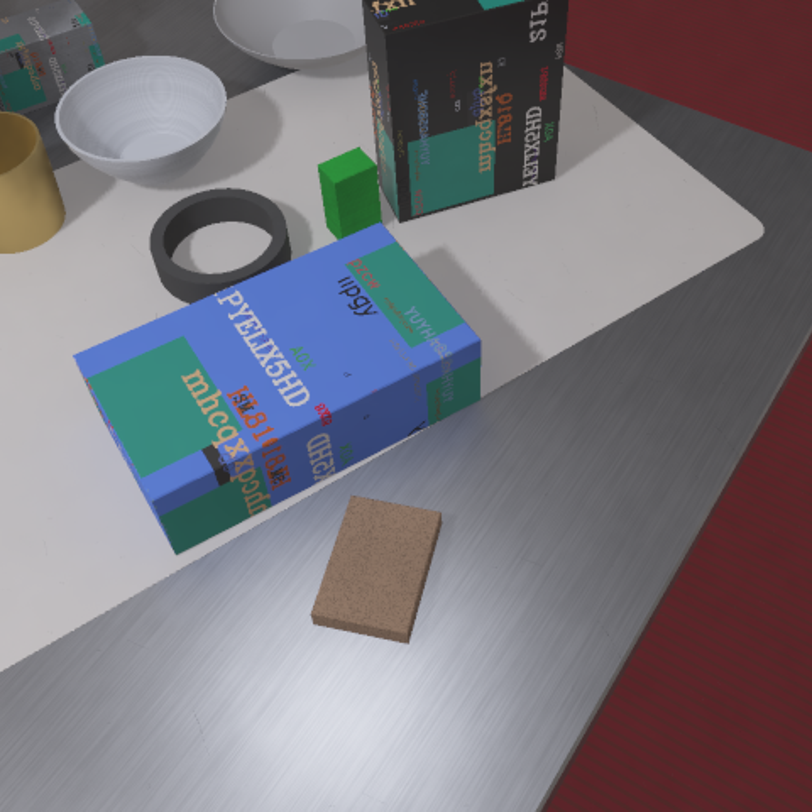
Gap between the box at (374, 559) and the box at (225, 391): 0.026 meters
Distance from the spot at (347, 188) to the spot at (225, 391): 0.192 meters
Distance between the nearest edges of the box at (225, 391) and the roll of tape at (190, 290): 0.037 meters
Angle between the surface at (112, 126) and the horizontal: 51°
